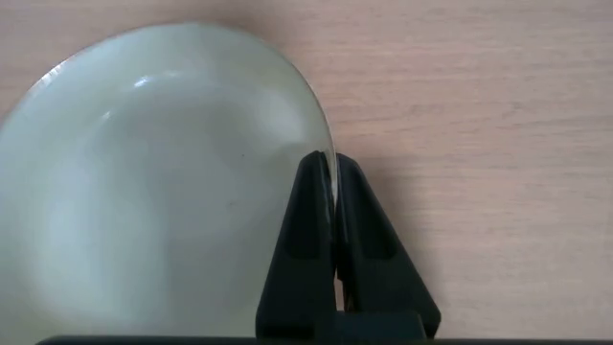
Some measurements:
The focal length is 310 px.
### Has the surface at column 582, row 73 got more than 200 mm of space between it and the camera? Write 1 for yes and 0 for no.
0

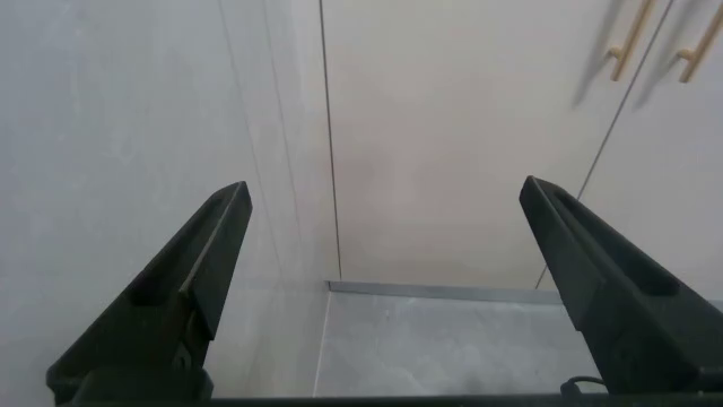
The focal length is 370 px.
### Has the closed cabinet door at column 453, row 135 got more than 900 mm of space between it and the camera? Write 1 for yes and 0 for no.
0

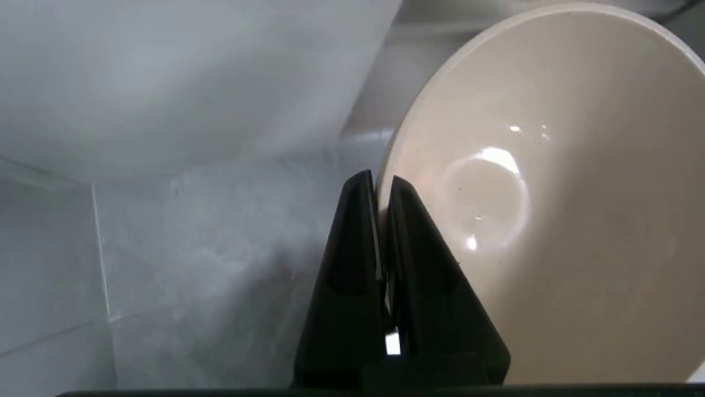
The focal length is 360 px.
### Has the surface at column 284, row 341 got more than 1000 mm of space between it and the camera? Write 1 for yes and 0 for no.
0

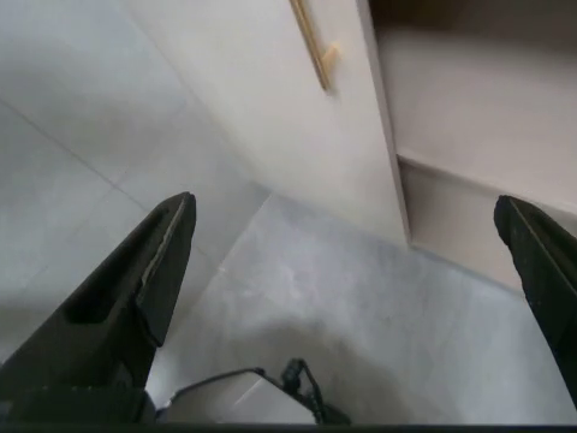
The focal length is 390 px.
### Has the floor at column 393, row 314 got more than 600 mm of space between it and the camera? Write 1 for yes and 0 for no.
1

